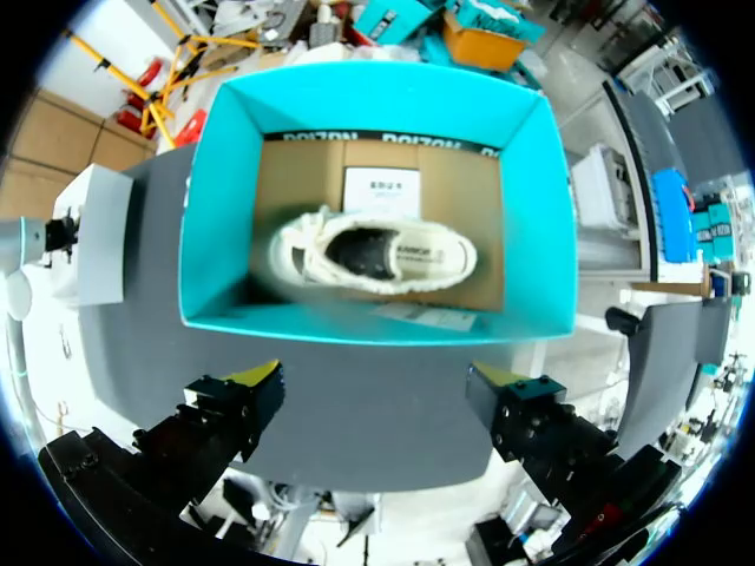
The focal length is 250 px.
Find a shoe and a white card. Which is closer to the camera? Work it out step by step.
Shoe: at (379, 254), depth ≈ 28.0 cm
White card: at (373, 189), depth ≈ 34.6 cm
Depths: 28.0 < 34.6
Answer: shoe
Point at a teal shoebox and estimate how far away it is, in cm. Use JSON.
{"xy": [268, 103], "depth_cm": 24.7}
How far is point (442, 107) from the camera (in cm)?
25.6
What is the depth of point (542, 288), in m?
0.250
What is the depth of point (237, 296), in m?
0.307
